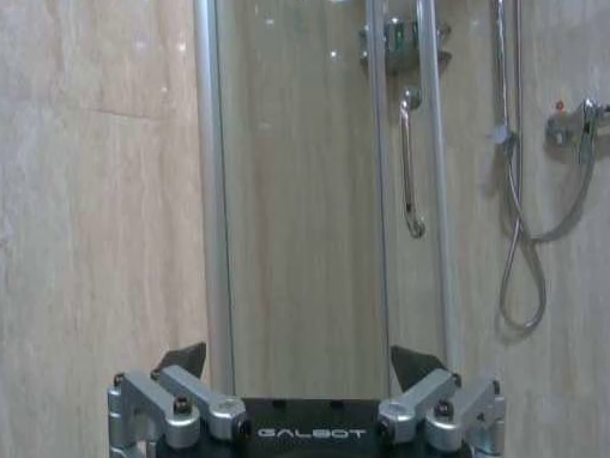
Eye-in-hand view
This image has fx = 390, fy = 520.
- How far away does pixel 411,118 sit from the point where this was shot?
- 570 millimeters
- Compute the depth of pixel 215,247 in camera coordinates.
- 808 millimeters
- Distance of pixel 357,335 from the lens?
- 627 millimeters
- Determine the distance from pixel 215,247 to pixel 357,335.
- 340 millimeters
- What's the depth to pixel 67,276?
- 608 millimeters
